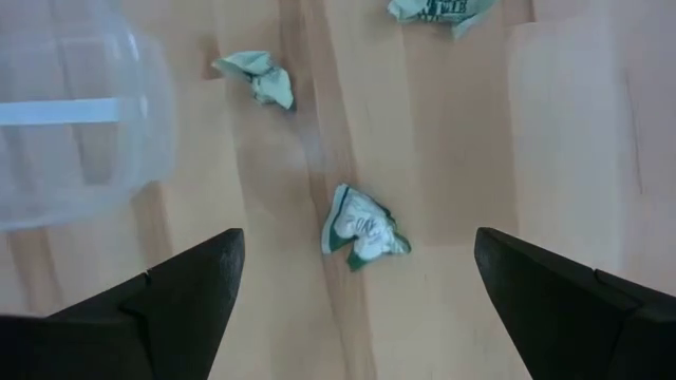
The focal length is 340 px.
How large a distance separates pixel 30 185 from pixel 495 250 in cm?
23.3

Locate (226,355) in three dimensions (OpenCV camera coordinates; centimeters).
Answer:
(-6.0, 9.0, 18.7)

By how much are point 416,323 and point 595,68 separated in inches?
5.63

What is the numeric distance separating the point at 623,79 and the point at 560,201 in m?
0.058

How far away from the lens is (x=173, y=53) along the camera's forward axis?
17.0 cm

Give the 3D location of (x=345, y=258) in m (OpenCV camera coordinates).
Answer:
(0.005, 0.034, 0.172)

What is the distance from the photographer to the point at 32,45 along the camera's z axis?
178 millimetres

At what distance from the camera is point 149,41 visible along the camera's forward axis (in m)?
0.171

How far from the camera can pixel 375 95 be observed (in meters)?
0.161

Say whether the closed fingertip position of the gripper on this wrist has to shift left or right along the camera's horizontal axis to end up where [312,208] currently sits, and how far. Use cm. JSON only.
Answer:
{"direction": "left", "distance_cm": 2.3}

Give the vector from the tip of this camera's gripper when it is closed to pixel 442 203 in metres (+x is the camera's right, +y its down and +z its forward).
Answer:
(0.040, -0.012, 0.054)

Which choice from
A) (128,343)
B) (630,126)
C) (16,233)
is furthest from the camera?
(16,233)

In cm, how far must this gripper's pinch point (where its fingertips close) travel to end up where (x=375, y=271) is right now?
6.7

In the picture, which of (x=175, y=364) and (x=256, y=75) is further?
(x=256, y=75)

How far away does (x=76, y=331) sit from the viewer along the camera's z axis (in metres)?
0.045

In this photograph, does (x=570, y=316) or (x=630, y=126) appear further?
(x=630, y=126)

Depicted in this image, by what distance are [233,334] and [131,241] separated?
7.5 centimetres

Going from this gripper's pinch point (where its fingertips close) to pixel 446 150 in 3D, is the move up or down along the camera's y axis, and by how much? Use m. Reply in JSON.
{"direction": "up", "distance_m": 0.037}

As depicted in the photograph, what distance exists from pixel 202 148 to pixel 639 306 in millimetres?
172

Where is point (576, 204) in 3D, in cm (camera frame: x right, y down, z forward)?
(11.0, 0.6, 15.7)

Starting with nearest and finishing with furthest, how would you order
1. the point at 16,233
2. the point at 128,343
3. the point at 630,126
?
1. the point at 128,343
2. the point at 630,126
3. the point at 16,233

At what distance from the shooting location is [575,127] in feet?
0.501

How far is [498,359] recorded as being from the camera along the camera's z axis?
0.169m

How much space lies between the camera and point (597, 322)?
6.5 centimetres

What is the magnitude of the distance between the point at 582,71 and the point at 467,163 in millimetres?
63

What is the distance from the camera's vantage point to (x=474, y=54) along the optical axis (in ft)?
0.507

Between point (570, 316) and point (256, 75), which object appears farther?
point (256, 75)
